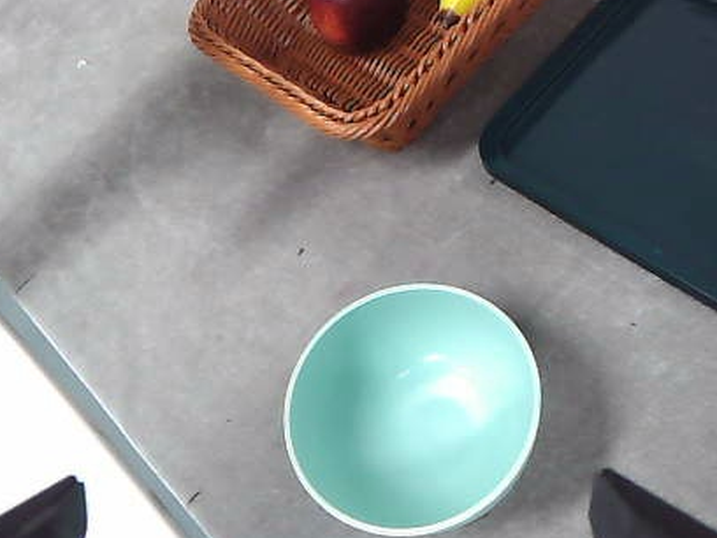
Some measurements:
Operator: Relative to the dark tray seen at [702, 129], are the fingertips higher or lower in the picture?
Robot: Lower
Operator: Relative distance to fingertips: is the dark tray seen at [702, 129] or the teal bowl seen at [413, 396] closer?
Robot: The teal bowl
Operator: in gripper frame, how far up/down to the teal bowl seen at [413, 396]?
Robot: Down 11.9 cm
